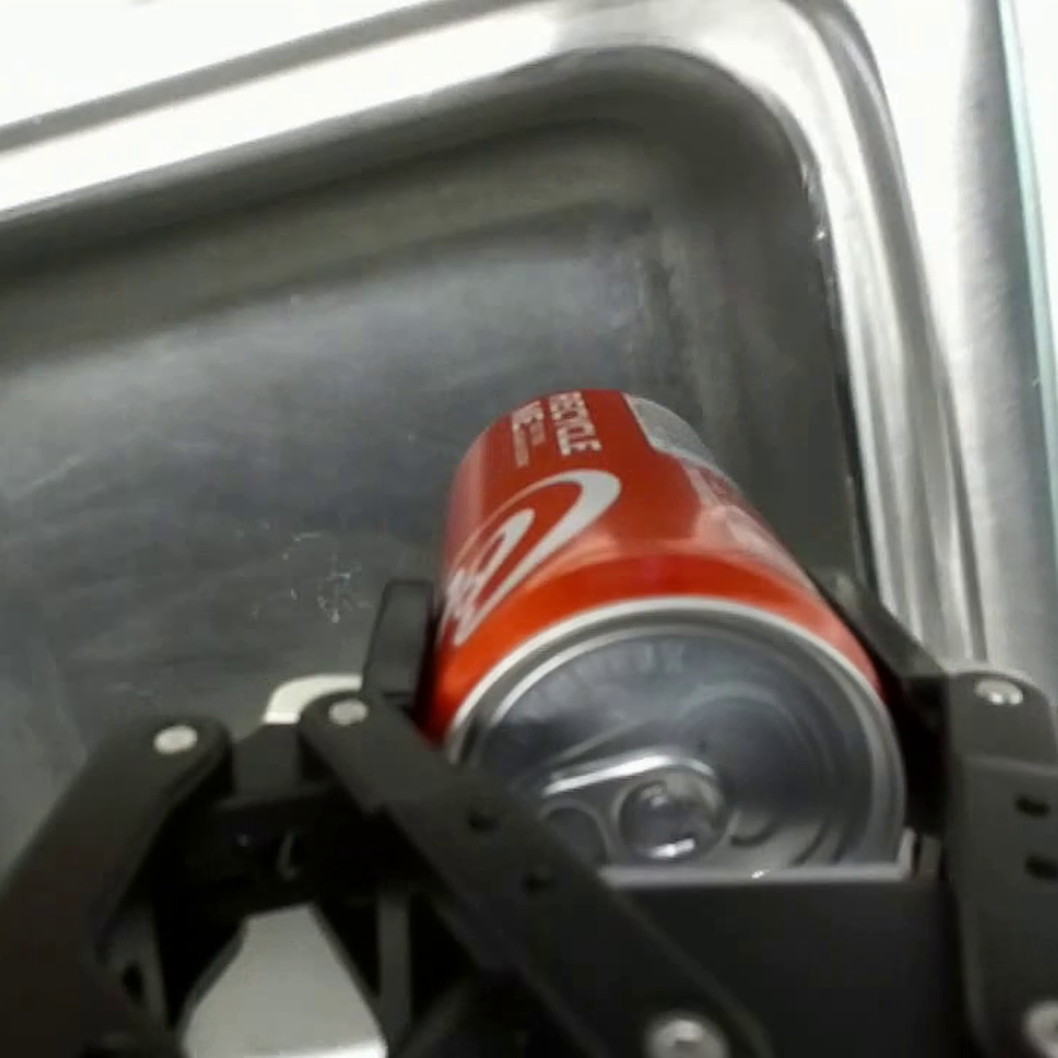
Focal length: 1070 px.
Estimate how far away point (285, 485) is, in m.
0.439
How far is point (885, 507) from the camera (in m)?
0.298
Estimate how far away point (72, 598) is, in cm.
45.8
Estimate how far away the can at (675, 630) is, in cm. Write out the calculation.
Real span ~ 5.4 cm
Edges: (438, 618), (855, 640)
Span in pixels = sqrt((855 - 438)**2 + (640 - 618)**2) = 418 px
Distance = focal length * real span / span in pixels = 1070 * 5.4 / 418 = 13.8 cm
